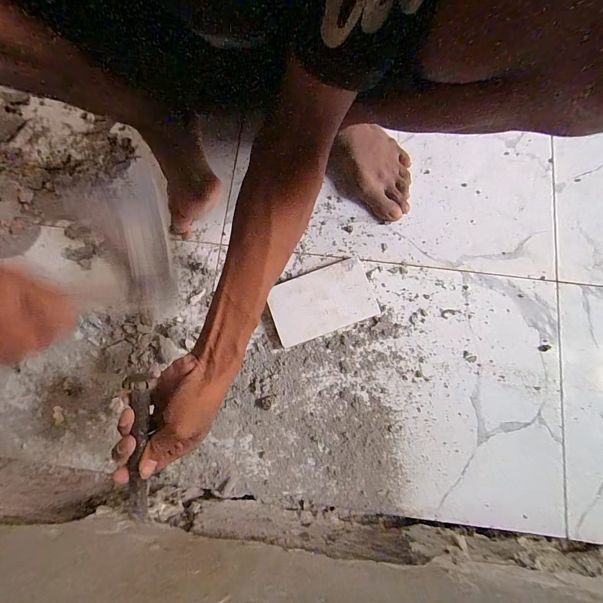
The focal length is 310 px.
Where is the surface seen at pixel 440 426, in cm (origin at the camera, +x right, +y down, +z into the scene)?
(18.2, 16.4, 40.9)

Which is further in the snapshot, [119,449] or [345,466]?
[345,466]

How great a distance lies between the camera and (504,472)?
396 millimetres

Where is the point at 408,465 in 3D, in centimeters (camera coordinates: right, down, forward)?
(13.9, 21.2, 40.2)

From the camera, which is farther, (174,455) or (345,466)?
(345,466)

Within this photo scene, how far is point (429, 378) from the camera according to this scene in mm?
420

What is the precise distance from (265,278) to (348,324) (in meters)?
0.16

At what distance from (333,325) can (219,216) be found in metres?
0.24

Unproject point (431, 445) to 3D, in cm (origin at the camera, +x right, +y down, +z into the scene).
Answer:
(17.0, 18.8, 40.6)

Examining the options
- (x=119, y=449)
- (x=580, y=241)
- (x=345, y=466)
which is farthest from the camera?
(x=580, y=241)

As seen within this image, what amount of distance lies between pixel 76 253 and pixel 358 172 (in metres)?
0.44

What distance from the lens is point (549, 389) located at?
0.41 meters

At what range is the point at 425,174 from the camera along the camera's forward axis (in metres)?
0.48

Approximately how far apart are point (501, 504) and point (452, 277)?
11.71 inches

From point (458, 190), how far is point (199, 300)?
426 millimetres

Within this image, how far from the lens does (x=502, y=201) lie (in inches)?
18.56

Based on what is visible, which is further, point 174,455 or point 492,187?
point 492,187

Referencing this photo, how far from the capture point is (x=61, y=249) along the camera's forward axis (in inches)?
18.32

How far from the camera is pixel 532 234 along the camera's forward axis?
0.46 m

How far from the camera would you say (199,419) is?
11.75 inches

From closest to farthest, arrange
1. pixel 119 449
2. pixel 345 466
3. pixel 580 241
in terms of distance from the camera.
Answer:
1. pixel 119 449
2. pixel 345 466
3. pixel 580 241

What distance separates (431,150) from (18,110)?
67.8 centimetres

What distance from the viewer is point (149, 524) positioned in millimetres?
311
